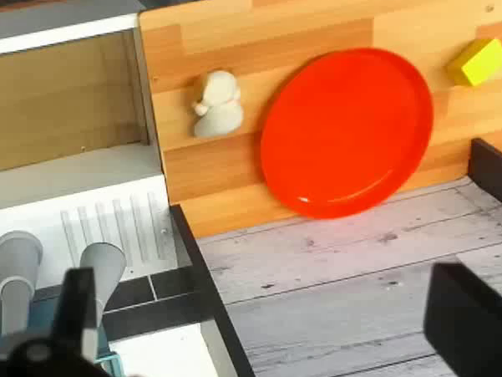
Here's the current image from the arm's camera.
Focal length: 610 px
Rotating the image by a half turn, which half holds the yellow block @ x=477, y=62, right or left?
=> Left
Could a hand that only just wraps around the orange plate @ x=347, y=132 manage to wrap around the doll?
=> Yes
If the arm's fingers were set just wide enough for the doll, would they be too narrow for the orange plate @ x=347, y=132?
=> Yes
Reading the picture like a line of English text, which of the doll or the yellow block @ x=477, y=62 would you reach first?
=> The doll
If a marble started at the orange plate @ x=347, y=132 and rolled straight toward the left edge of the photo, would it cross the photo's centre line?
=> Yes
